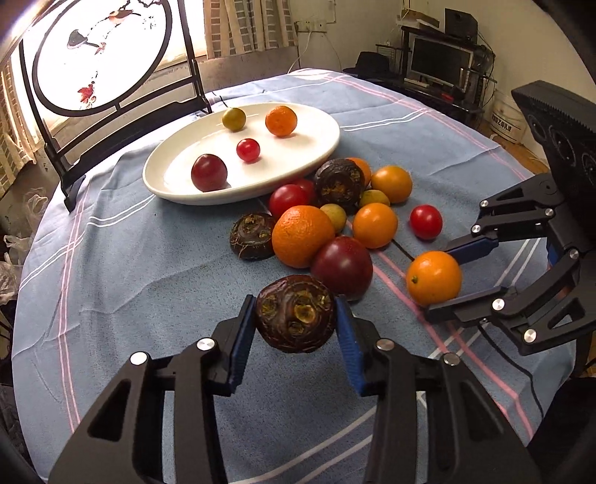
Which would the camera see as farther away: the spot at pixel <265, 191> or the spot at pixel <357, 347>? The spot at pixel <265, 191> is the more distant one.
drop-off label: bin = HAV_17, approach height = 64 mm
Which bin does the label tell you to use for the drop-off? HAV_17
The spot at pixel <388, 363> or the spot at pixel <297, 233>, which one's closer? It looks like the spot at pixel <388, 363> is nearer.
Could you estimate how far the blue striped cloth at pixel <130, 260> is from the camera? It's roughly 18.4 centimetres from the lens.
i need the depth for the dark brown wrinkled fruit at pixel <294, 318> It's roughly 10.3 centimetres from the lens.
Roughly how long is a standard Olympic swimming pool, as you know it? 50 metres
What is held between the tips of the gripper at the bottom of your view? A dark brown, wrinkled round fruit
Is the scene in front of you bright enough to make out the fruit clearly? Yes, the scene is well lit and the fruit is easy to make out.
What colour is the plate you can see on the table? The plate is white.
